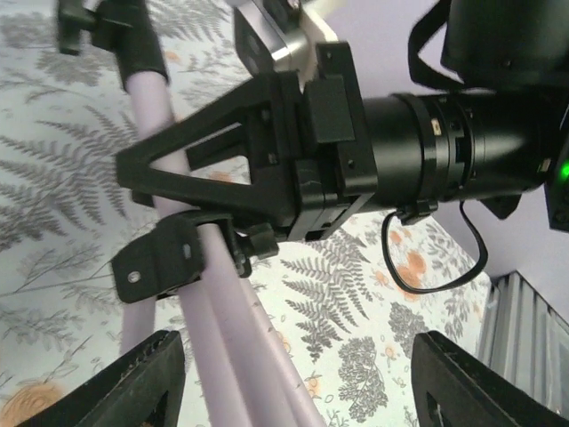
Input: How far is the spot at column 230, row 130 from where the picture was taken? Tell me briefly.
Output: I'd estimate 19.1 cm.
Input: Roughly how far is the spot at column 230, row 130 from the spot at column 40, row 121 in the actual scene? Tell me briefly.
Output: Around 19.1 cm.
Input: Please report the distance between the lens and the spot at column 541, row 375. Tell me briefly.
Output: It's about 46.4 cm away.
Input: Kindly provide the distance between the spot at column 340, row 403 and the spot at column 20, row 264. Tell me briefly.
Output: 24.5 cm or so.
